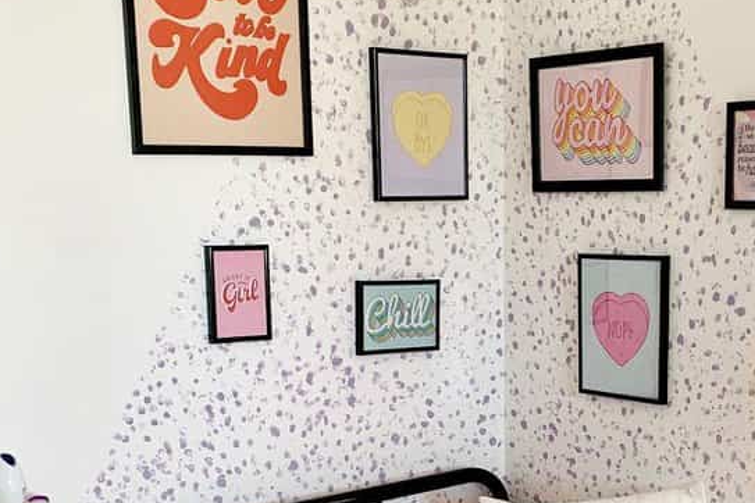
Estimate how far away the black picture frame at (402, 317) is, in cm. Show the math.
Edges: (354, 317), (440, 317)
Physical span ≈ 18.0 cm
Apparent span = 440 − 354 = 86 px
Focal length ≈ 1260 px
Depth = focal length × physical span ÷ apparent span = 1260 × 18.0 ÷ 86 = 263.7 cm
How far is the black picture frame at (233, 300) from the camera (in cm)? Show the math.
Edges: (236, 245), (240, 343)
Physical span ≈ 18.4 cm
Apparent span = √((240 − 236)² + (343 − 245)²) = 98 px
Depth = focal length × physical span ÷ apparent span = 1260 × 18.4 ÷ 98 = 236.6 cm
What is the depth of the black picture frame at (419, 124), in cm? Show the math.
Edges: (416, 50), (418, 202)
Physical span ≈ 31.4 cm
Apparent span = √((418 − 416)² + (202 − 50)²) = 152 px
Depth = focal length × physical span ÷ apparent span = 1260 × 31.4 ÷ 152 = 260.3 cm
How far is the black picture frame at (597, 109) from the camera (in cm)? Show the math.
Edges: (597, 50), (597, 193)
Physical span ≈ 28.9 cm
Apparent span = 193 − 50 = 143 px
Depth = focal length × physical span ÷ apparent span = 1260 × 28.9 ÷ 143 = 254.6 cm
